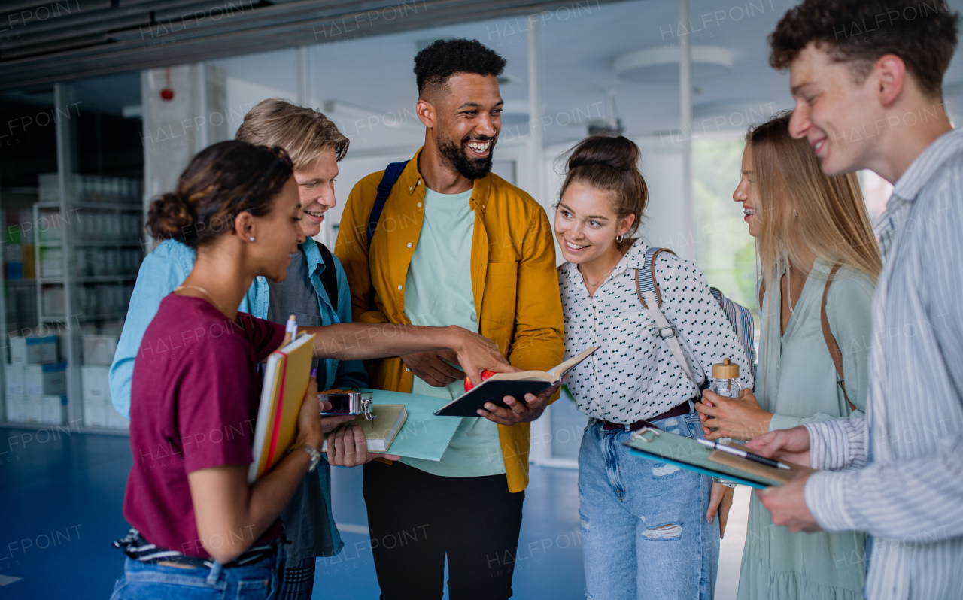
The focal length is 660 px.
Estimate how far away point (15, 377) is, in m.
6.92
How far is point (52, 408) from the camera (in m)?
6.80
